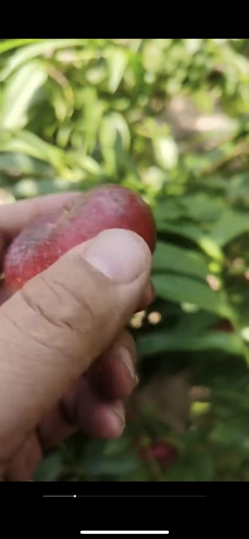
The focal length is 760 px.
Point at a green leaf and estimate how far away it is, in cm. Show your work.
Pixel: (188, 342)
Endpoints: (137, 342), (242, 342)
Size in the image = 242 - 137 = 105 px
Actual size: about 7.0 cm
Depth = focal length * actual size / size in the image = 760 * 7.0 / 105 = 50.7 cm
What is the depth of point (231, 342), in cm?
48.0
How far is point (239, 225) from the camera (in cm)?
53.9
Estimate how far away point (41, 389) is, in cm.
35.0
